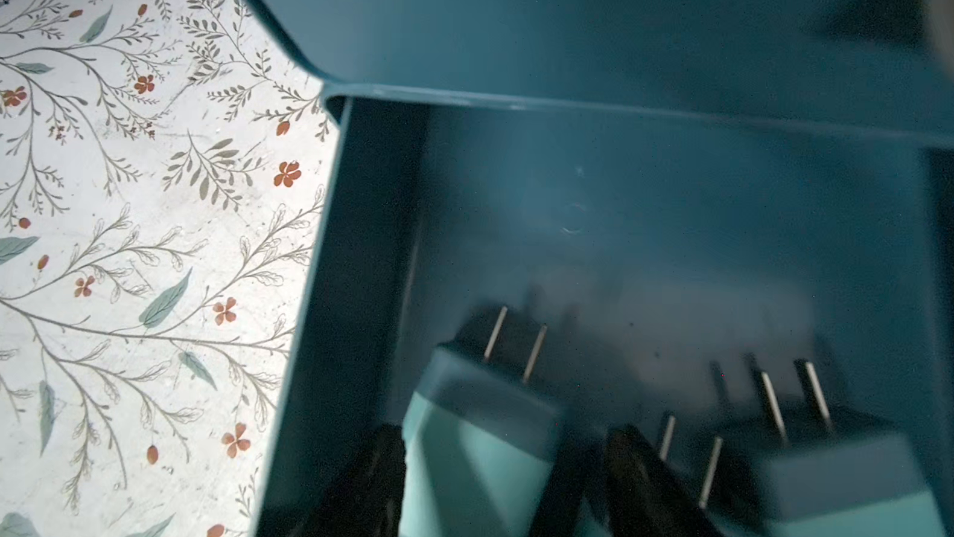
How far to the left or right of where the gripper is pointing is the light blue-teal rounded plug @ (481,460), in inches?

0.3 to the left

What's the image-vertical offset of the light blue-teal rounded plug @ (481,460) from the gripper's line in the wrist camera, in inches?

0.3 down

